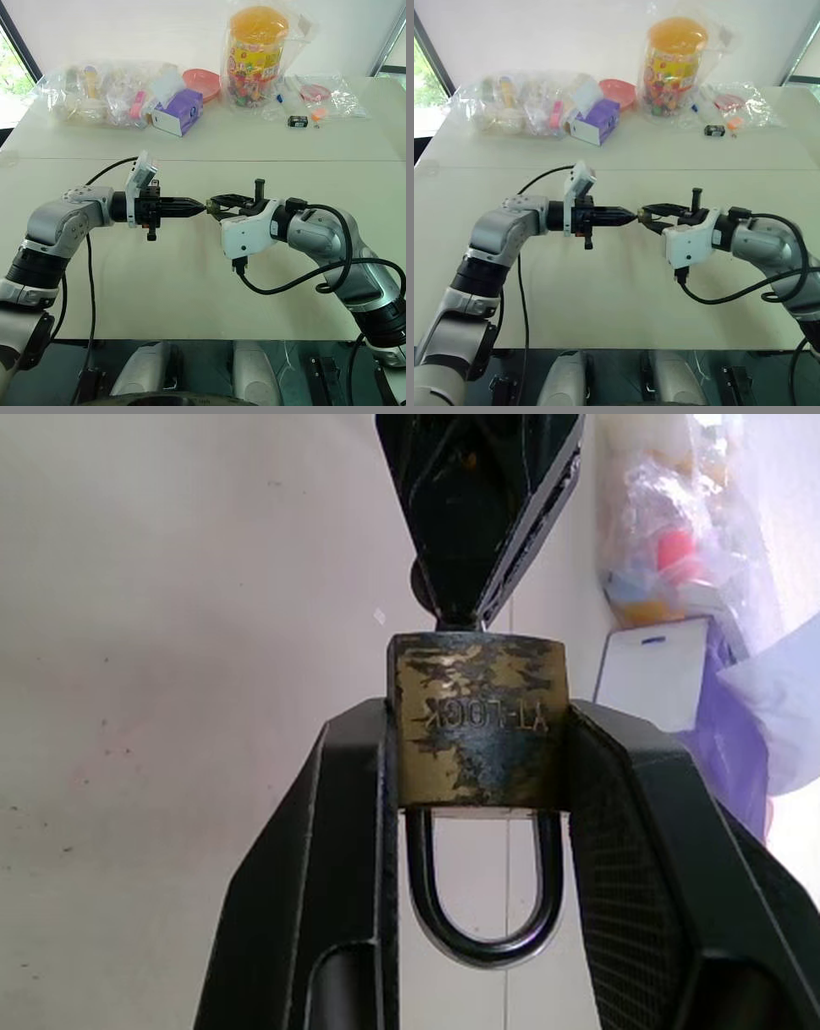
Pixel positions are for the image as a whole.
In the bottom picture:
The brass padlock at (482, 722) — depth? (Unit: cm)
9.7 centimeters
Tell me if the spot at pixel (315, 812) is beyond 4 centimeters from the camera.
yep
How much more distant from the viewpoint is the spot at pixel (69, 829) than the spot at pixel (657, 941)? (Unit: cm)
8.7 centimeters
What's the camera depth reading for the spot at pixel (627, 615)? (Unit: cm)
50.6 centimeters
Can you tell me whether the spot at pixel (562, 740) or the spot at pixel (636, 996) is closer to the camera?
the spot at pixel (636, 996)
